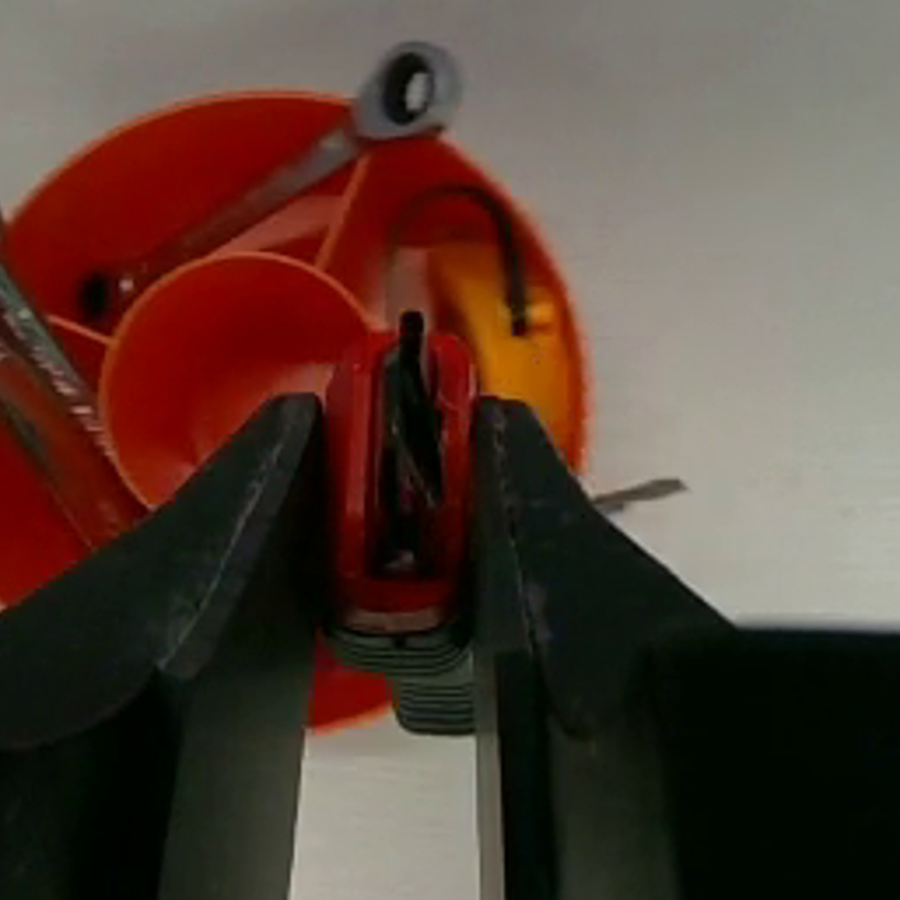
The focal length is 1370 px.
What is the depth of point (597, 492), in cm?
40.0
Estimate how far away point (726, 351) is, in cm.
40.5
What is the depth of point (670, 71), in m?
0.42
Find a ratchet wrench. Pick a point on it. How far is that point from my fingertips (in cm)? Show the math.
Where the fingertips would meet: at (390, 429), depth ~ 14.9 cm
Ratchet wrench: at (404, 103), depth ~ 31.5 cm
Ahead = object depth - fingertip depth = 31.5 - 14.9 = 16.6 cm
Right of the fingertips ~ -0.3 cm
Down from the fingertips ~ -5.6 cm
Straight-line distance = sqrt(ahead**2 + right**2 + down**2) = sqrt(16.6**2 + (-0.3)**2 + (-5.6)**2) = 17.5 cm
